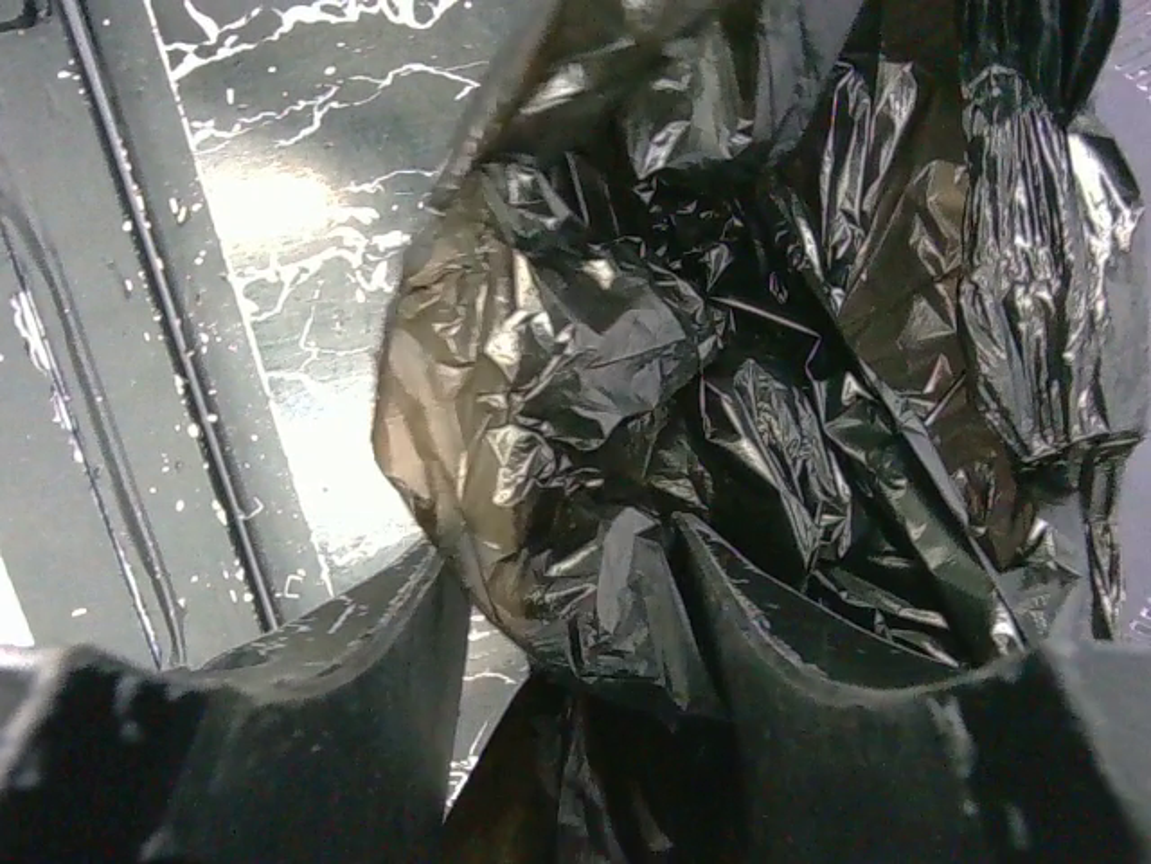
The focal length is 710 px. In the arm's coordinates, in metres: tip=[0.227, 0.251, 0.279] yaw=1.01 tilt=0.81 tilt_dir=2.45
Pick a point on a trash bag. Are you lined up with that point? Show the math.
Trash bag: pixel (768, 314)
Going straight down, the gripper lands at: (574, 531)
Gap right in the picture ≈ 0.045 m
Gap up in the picture ≈ 0.046 m
Picture right, in the arm's axes = (cos(yaw), sin(yaw)) = (cos(1.01), sin(1.01)) = (0.532, 0.847)
Picture up, in the arm's axes = (-sin(yaw), cos(yaw)) = (-0.847, 0.532)
Move = gap right × picture right + gap up × picture up = 0.045 × (0.532, 0.847) + 0.046 × (-0.847, 0.532) = (-0.015, 0.063) m
Target = tip + move = (0.227, 0.251) + (-0.015, 0.063) = (0.212, 0.314) m
Length of the move = √((-0.015)² + 0.063²) = 0.065 m
Lined up (within 0.02 m)? 0.065 ≥ 0.02, so no
